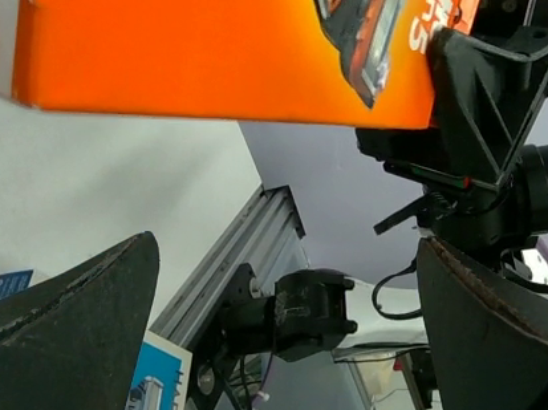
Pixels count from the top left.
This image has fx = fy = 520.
Which one's nearer, the spot at pixel (435, 316) or the spot at pixel (530, 12)? Answer: The spot at pixel (435, 316)
Give the 3D distance separating the spot at pixel (4, 65) and the spot at pixel (49, 25). Report lengths in inches. Answer: About 0.3 in
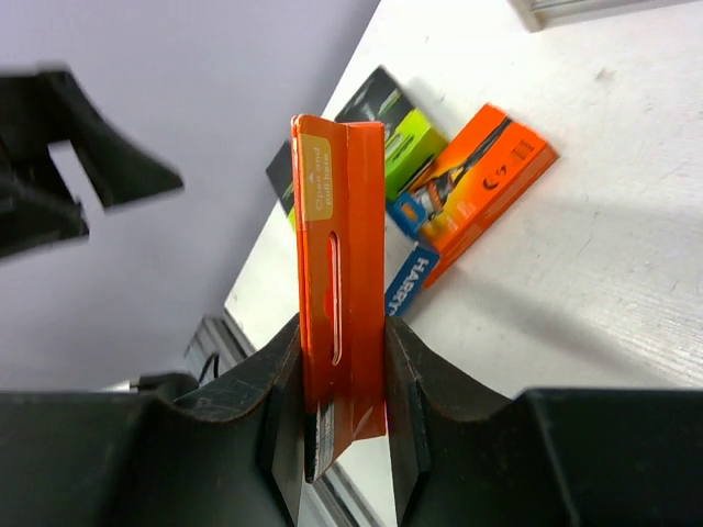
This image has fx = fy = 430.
Which one's nearer, the spot at pixel (412, 186) or the pack near (341, 264)? Answer: The pack near (341, 264)
Give the 3D distance separating the spot at pixel (342, 380) and the pack near (341, 264). Report lengths in inches. Answer: About 1.3 in
